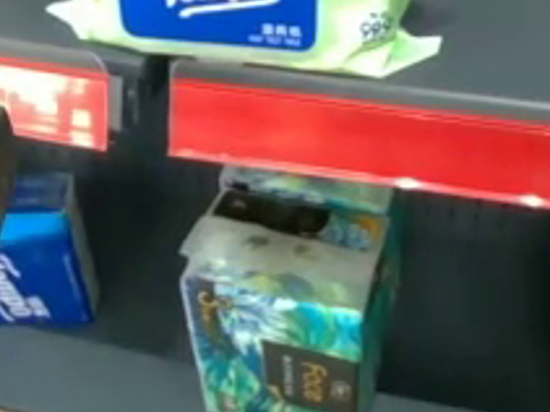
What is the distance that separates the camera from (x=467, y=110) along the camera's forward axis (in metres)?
0.400

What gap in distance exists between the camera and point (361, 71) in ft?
1.347

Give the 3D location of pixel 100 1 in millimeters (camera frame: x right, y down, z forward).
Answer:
(-84, -98, 409)

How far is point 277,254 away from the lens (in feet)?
1.982

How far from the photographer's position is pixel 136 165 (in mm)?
935

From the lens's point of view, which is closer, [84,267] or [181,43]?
[181,43]

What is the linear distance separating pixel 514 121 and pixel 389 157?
0.196ft

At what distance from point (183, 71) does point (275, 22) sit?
54 mm

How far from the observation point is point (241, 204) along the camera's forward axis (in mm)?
640

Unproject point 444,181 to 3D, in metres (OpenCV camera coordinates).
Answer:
(0.079, -0.012, 0.407)

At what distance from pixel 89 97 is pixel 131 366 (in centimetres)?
41.0

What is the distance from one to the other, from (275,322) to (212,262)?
0.201 feet

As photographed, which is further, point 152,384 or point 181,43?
point 152,384

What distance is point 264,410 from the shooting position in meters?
0.704

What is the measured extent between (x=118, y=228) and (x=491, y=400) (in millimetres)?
413

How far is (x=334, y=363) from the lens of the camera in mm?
621

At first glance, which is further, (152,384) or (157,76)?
(152,384)

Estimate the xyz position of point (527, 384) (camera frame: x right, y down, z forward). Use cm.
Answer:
(22.1, 15.8, 76.4)

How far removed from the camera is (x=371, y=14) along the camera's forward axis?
39.1 cm

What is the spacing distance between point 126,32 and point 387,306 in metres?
0.374

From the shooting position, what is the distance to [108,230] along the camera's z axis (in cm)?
90.9
